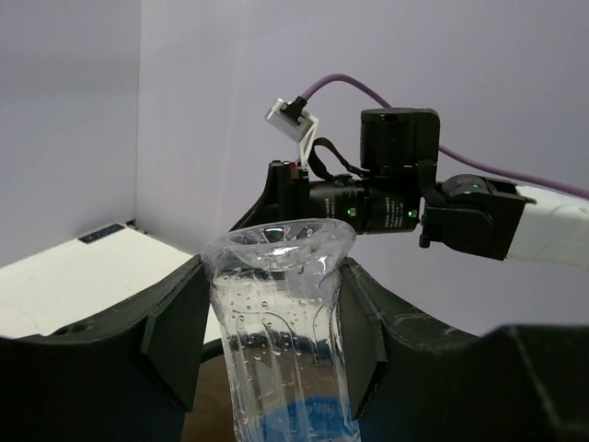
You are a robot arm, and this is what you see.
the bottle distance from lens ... 13.3 cm
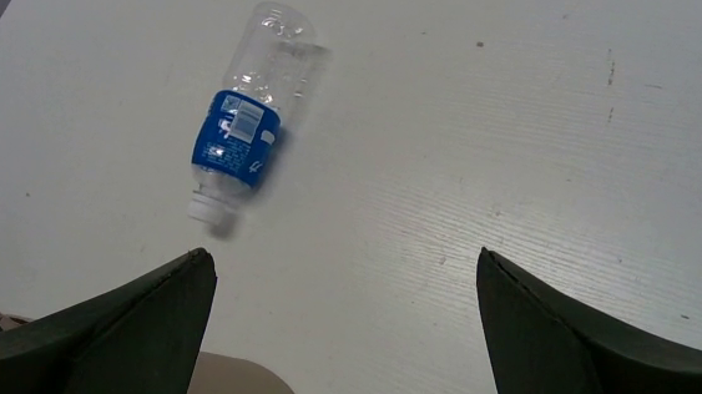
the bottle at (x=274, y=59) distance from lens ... 49.4 cm
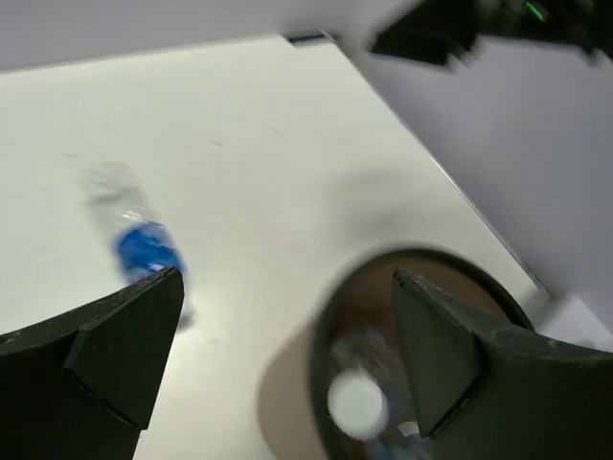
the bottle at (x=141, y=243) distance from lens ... 42.3 cm
